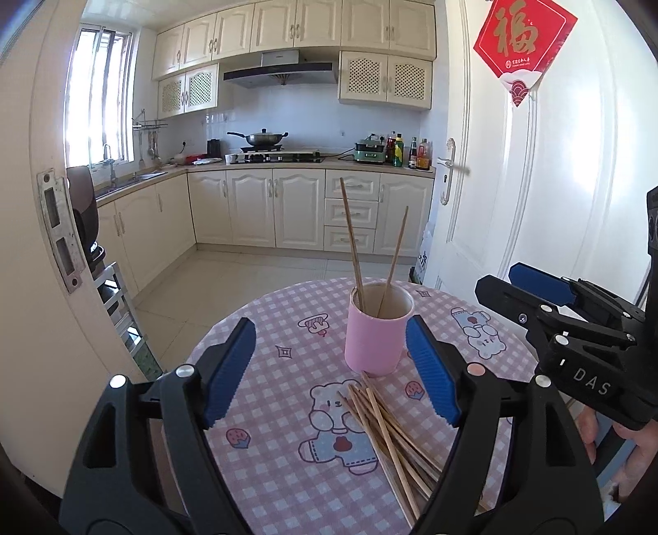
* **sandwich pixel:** not in the image
